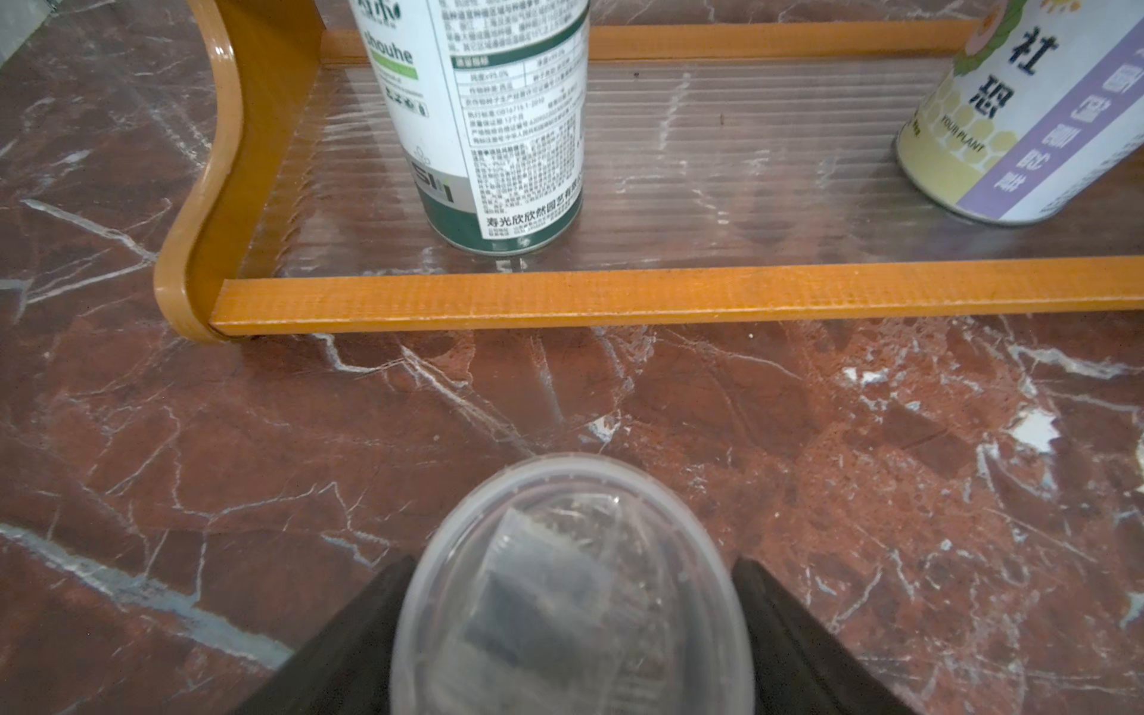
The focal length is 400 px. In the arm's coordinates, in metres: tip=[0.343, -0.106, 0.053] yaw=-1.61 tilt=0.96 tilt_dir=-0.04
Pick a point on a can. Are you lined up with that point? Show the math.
Can: pixel (1031, 117)
Going straight down, the gripper lands at: (569, 582)
Offset right in the image: about 0.173 m
Offset up in the image: about 0.143 m
Image right, in the arm's axes = (cos(yaw), sin(yaw)) = (cos(-1.61), sin(-1.61)) = (-0.039, -0.999)
Image up, in the arm's axes = (-sin(yaw), cos(yaw)) = (0.999, -0.039)
Move = offset right * image right + offset up * image up = 0.173 * (-0.039, -0.999) + 0.143 * (0.999, -0.039) = (0.136, -0.178) m
Target = tip + move = (0.343, -0.106) + (0.136, -0.178) = (0.479, -0.284) m
Distance to move = sqrt(0.136^2 + (-0.178)^2) = 0.224 m
Lined up (within 0.02 m)? 0.224 >= 0.02, so no
